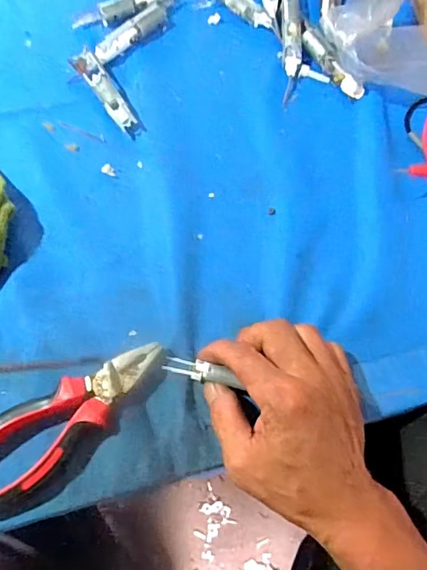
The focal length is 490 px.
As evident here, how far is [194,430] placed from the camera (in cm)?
34.3

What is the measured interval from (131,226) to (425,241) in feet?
0.80

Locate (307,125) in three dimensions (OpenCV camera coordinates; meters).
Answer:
(0.087, -0.147, 0.465)

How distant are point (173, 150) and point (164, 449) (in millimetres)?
258

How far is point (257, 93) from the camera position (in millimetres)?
482

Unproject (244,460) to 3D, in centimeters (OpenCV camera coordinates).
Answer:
(2.0, 10.9, 30.4)

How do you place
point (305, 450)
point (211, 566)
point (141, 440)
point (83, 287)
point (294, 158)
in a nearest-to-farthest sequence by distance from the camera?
1. point (305, 450)
2. point (141, 440)
3. point (83, 287)
4. point (294, 158)
5. point (211, 566)

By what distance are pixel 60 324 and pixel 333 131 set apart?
0.30 meters

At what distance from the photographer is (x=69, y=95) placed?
1.576ft

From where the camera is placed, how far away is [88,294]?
392 mm

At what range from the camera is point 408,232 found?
414 mm

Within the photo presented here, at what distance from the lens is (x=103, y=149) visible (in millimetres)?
452

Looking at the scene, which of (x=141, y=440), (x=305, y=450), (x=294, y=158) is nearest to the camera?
(x=305, y=450)

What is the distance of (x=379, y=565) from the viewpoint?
0.28 meters

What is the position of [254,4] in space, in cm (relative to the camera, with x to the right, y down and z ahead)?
(4.1, -28.0, 50.5)

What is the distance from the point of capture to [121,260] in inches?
15.91

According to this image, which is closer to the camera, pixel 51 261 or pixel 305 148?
pixel 51 261

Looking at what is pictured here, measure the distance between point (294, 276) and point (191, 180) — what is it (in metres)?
0.12

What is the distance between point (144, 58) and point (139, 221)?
18.9cm

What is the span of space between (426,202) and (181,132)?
0.737 feet

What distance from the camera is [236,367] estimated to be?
322mm

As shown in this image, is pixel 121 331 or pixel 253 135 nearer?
pixel 121 331
